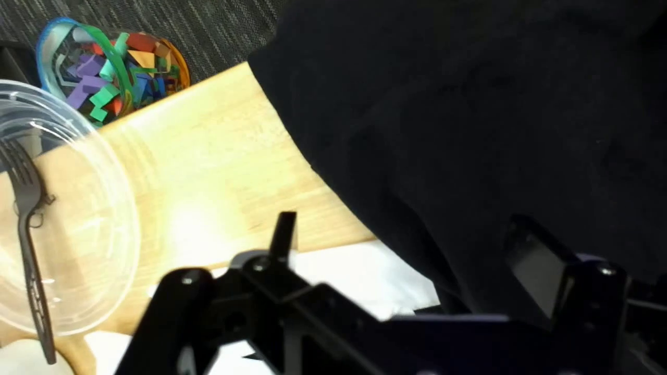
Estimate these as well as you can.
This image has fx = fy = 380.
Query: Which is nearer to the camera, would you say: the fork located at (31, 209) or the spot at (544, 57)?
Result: The spot at (544, 57), it seems.
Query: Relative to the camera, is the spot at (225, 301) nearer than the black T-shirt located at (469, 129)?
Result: yes
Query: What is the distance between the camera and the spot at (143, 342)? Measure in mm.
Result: 83 millimetres, roughly.
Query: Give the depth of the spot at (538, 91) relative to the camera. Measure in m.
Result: The camera is 0.18 metres from the spot at (538, 91).
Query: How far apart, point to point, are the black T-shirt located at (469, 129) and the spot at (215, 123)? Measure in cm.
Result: Roughly 15 centimetres in a straight line.
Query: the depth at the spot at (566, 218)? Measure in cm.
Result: Around 18 centimetres.
